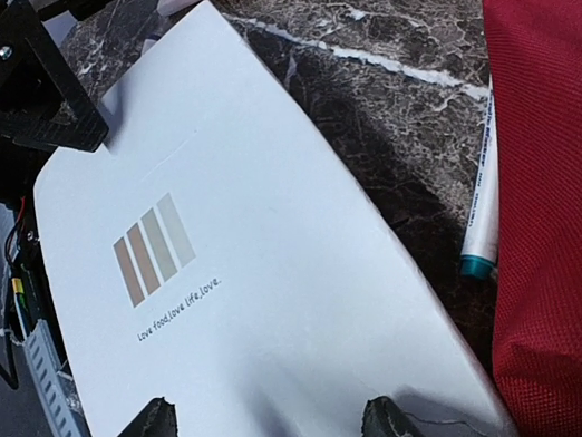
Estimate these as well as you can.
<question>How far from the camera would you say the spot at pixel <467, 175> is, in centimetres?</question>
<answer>The camera is 13.6 cm from the spot at pixel <467, 175>.</answer>
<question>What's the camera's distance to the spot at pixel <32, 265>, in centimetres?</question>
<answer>27.1 cm.</answer>
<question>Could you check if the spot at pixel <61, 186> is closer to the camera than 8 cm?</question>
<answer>No.</answer>
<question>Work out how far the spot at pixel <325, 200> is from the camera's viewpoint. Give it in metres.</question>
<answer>It's roughly 0.114 m from the lens.</answer>
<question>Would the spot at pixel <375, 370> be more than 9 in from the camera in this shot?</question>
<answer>No.</answer>
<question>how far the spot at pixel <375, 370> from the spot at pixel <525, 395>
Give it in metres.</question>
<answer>~0.041 m</answer>
